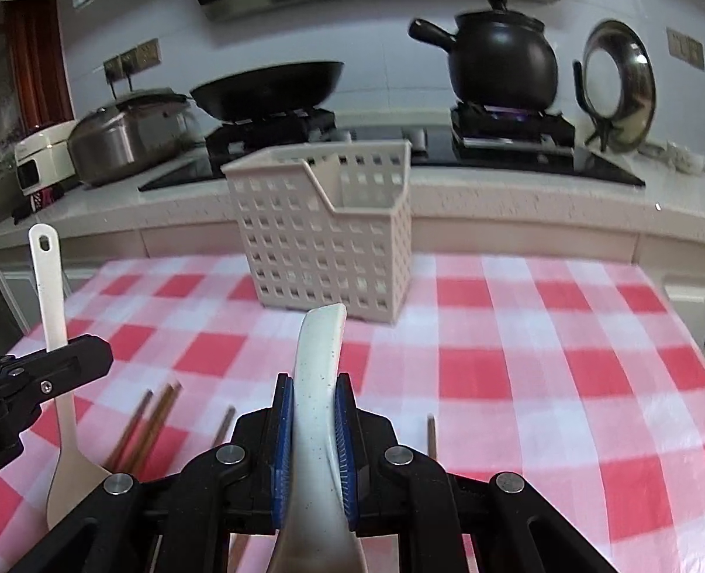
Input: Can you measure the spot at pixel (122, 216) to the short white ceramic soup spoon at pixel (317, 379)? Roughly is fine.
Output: 50 centimetres
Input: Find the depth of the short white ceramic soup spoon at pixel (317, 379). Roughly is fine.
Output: 11 centimetres
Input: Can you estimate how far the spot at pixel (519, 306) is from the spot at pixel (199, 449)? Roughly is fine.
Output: 31 centimetres
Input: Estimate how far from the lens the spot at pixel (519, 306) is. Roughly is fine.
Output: 33 centimetres
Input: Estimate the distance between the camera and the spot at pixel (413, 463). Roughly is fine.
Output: 8 centimetres
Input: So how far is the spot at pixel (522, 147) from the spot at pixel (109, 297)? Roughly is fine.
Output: 67 centimetres
